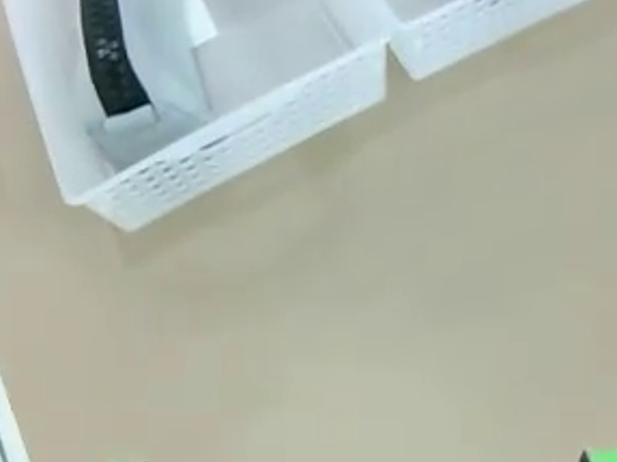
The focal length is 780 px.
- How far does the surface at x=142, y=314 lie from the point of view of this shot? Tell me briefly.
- That's 19 inches.
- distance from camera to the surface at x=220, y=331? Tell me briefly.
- Roughly 18 inches from the viewpoint.
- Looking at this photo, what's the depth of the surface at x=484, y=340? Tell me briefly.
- Depth: 17 inches.
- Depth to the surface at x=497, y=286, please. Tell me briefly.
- Depth: 17 inches.
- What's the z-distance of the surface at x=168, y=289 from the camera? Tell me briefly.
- I'd say 19 inches.
